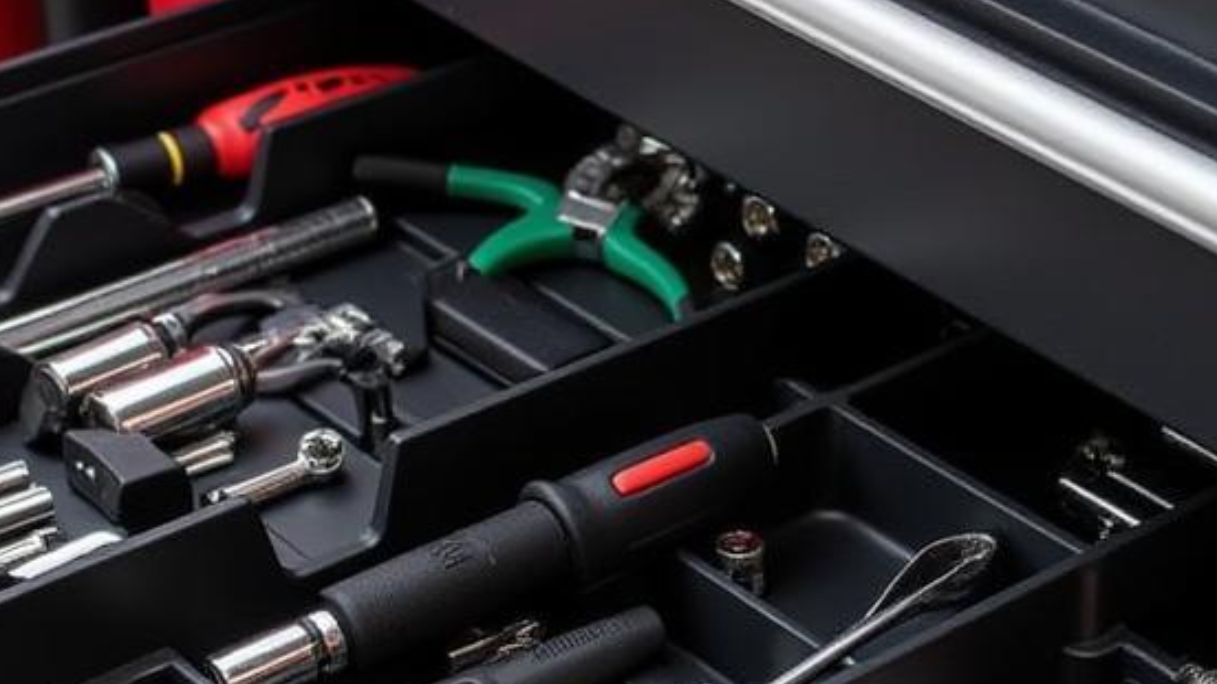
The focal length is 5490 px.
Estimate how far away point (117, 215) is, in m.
1.61
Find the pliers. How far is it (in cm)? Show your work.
Pixel: (567, 210)
Endpoints: (360, 184), (684, 223)
Size in the image = √((684 − 360)² + (223 − 184)²) = 326 px
Real size ≈ 9.8 cm
Distance = focal length × real size / size in the image = 5490 × 9.8 / 326 = 165.0 cm
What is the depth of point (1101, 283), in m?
1.45
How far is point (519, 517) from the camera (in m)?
1.49
